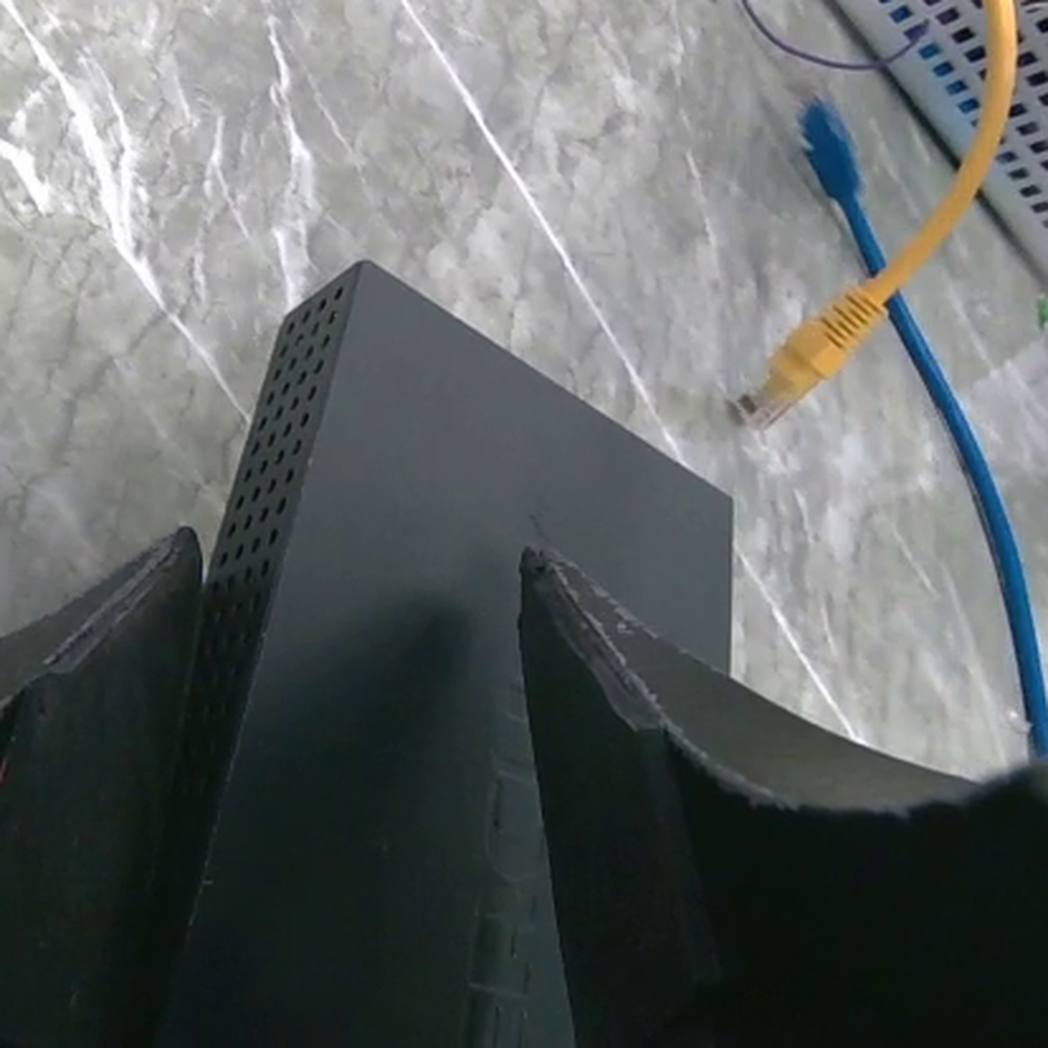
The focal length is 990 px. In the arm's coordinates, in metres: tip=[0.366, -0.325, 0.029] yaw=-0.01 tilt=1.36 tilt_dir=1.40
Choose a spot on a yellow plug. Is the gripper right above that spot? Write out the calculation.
Yellow plug: pixel (811, 358)
Going straight down, the gripper lands at: (359, 564)
Offset right in the picture ≈ 0.133 m
Offset up in the picture ≈ 0.080 m
Picture right, in the arm's axes = (cos(yaw), sin(yaw)) = (cos(-0.01), sin(-0.01)) = (1.000, -0.010)
Picture up, in the arm's axes = (-sin(yaw), cos(yaw)) = (0.010, 1.000)
Move = offset right × picture right + offset up × picture up = 0.133 × (1.000, -0.010) + 0.080 × (0.010, 1.000) = (0.134, 0.079) m
Target = tip + move = (0.366, -0.325) + (0.134, 0.079) = (0.500, -0.246) m
Distance to move = √(0.134² + 0.079²) = 0.156 m
Lined up (within 0.02 m)? 0.156 ≥ 0.02, so no
